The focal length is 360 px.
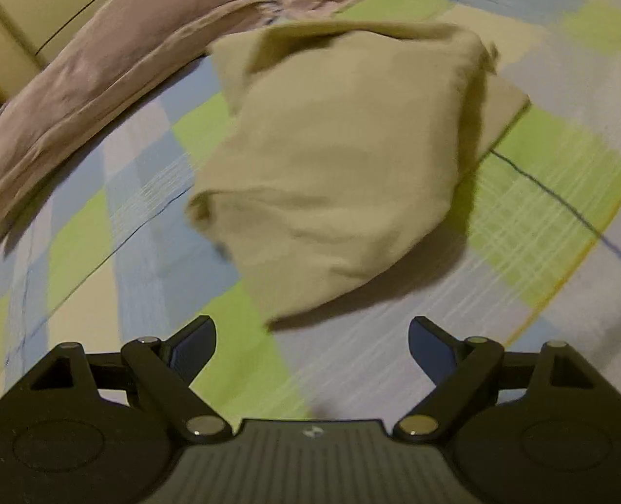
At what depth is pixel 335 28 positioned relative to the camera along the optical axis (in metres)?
0.282

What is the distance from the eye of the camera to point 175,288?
1.014 feet

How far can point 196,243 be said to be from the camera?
0.332 m

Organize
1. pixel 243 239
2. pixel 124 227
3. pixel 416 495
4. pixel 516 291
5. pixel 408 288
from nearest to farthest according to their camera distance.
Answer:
pixel 416 495
pixel 516 291
pixel 408 288
pixel 243 239
pixel 124 227

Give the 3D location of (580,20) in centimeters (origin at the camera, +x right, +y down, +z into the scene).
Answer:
(33.5, -28.0, 28.2)

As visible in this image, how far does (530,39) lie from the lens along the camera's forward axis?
300mm

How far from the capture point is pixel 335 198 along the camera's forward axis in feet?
0.748

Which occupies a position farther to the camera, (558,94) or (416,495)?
(558,94)

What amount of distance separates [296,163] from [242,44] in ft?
0.501

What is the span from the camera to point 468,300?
20.0 cm

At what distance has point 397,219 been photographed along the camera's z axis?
20.6cm

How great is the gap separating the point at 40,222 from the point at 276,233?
23.13 inches

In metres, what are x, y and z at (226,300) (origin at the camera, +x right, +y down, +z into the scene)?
(-0.065, 0.038, 0.275)

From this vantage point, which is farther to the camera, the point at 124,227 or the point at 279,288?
the point at 124,227

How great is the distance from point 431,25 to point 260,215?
0.780ft

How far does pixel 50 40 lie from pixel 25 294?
1834 mm

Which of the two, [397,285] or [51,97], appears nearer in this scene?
[397,285]

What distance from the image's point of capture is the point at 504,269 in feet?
0.654

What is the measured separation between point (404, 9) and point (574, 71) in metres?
0.287

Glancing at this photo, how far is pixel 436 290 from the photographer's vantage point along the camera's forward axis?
21.2cm

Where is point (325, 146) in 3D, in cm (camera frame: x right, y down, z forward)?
(1.0, -7.1, 23.7)

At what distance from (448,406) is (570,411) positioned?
0.028 m

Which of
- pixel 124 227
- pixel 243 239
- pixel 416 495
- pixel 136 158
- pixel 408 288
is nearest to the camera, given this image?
pixel 416 495
